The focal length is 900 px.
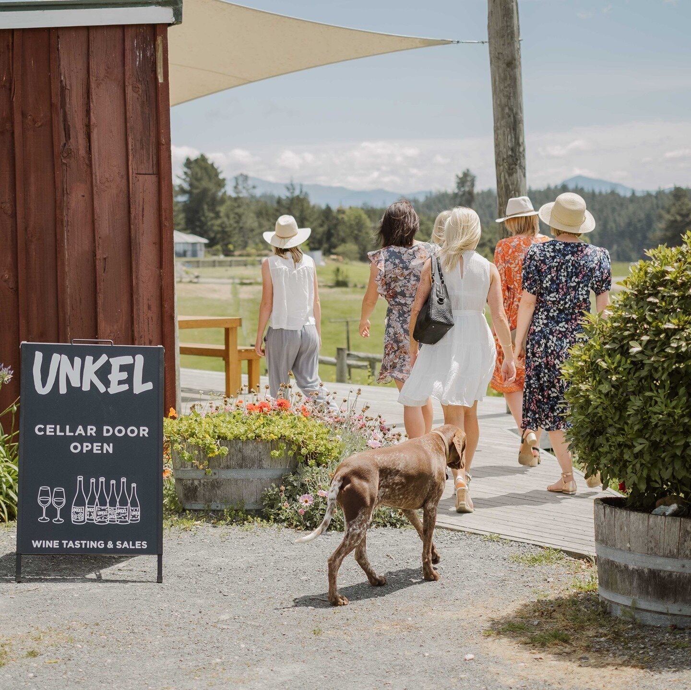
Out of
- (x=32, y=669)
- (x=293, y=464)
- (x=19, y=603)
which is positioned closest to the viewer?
(x=32, y=669)

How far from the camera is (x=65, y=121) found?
5848mm

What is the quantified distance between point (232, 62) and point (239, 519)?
549cm

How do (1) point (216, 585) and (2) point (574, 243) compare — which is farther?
(2) point (574, 243)

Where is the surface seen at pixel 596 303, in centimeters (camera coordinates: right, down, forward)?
(165, -27, 588)

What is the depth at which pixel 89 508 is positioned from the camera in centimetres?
446

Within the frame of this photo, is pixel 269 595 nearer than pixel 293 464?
Yes

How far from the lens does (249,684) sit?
3111mm

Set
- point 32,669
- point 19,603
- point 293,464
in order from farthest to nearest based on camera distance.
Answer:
point 293,464 > point 19,603 > point 32,669

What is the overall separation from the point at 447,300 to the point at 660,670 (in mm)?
2725

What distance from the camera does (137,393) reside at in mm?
4457

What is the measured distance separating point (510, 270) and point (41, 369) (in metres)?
3.63

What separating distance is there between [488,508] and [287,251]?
2715mm

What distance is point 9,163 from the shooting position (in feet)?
19.4

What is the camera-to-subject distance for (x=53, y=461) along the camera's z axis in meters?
4.46

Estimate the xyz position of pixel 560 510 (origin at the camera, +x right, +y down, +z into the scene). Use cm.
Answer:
(135, 104, 561)

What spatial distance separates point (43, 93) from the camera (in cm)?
586

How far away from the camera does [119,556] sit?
4.84 m

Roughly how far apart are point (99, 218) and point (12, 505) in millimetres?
1907

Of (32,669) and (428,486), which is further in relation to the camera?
(428,486)

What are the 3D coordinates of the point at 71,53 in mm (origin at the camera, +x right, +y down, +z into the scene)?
(-1782, -1896, 5816)

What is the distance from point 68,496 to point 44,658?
121 cm

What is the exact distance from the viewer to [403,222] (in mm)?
6184
